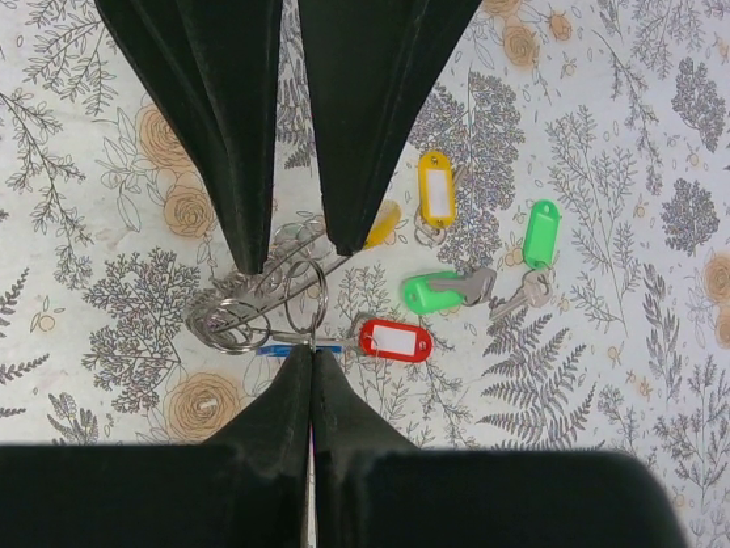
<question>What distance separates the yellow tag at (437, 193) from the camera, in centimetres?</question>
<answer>The camera is 31.3cm from the yellow tag at (437, 193).</answer>
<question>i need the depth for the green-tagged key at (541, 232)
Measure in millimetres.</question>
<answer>The camera is 341mm from the green-tagged key at (541, 232).</answer>
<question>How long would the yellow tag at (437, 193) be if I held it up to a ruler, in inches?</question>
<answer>Around 1.9in, longest side.</answer>
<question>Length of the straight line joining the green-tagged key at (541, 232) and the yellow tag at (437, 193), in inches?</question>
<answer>Just about 3.3in.</answer>
